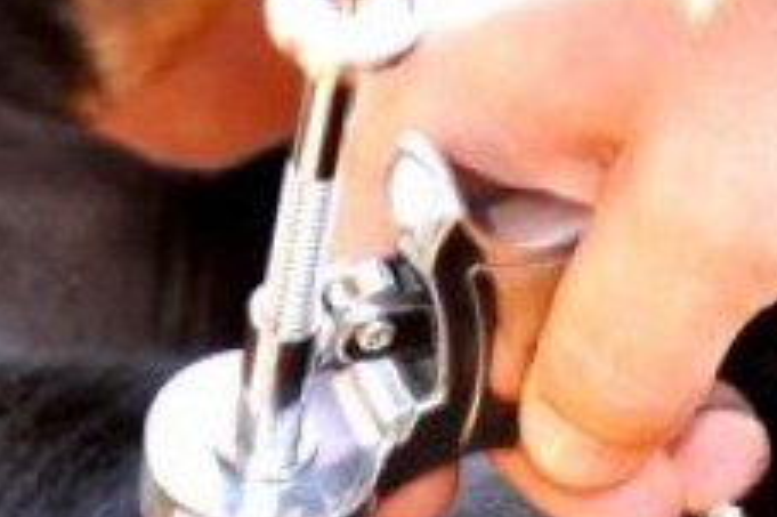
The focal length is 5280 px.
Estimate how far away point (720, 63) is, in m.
0.827
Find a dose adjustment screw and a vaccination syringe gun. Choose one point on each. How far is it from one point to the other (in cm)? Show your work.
Dose adjustment screw: pixel (340, 5), depth ~ 81.6 cm
Vaccination syringe gun: pixel (374, 433), depth ~ 85.6 cm
Gap in the image plane ~ 6.6 cm
Depth gap = 85.6 - 81.6 = 4.0 cm
Distance = sqrt(gap in the image plane**2 + depth gap**2) = sqrt(6.6**2 + 4.0**2) = 7.7 cm
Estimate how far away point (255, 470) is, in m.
0.852
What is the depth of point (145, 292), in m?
1.209
